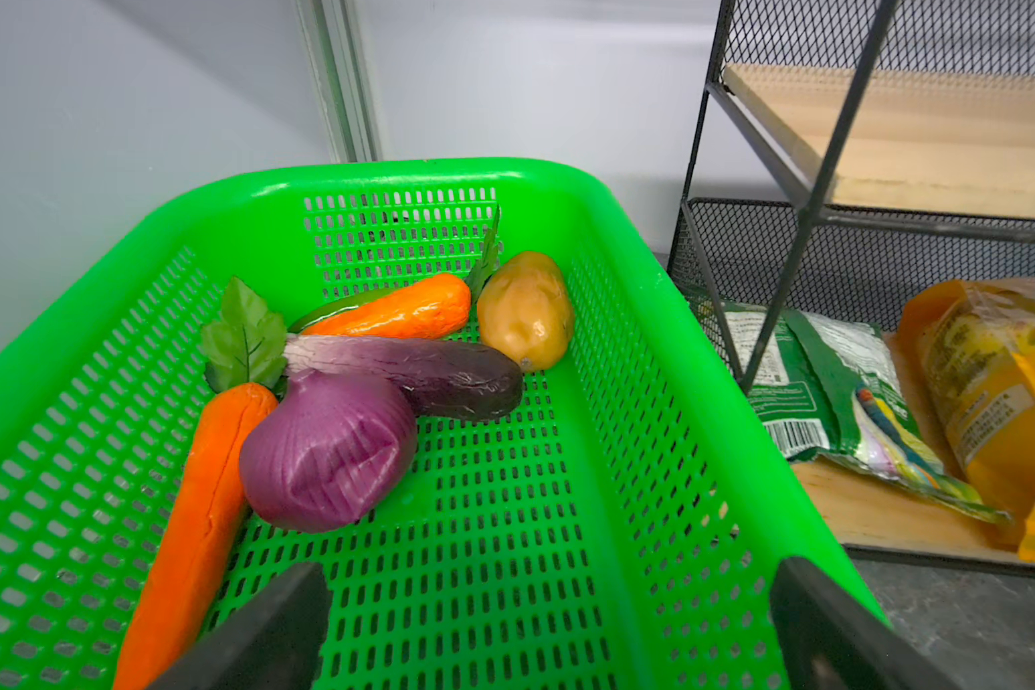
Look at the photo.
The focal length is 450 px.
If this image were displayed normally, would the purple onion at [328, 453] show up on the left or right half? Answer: Left.
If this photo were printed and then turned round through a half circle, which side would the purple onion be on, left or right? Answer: Right.
